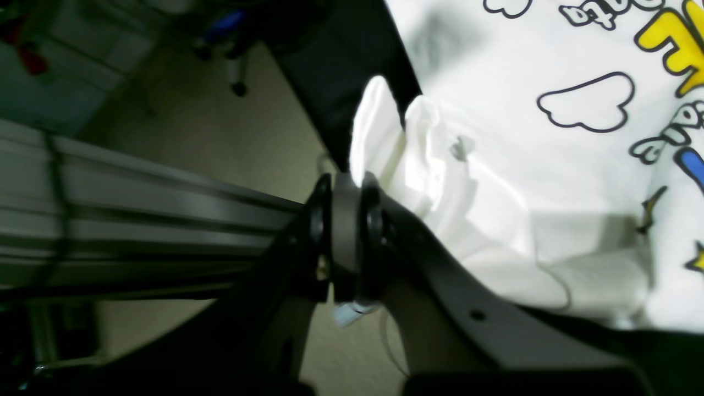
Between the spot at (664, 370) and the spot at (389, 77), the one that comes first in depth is the spot at (664, 370).
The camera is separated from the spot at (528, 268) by 193 millimeters.
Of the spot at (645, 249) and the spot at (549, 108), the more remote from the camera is the spot at (549, 108).
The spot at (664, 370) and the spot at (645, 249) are 69 millimeters apart.
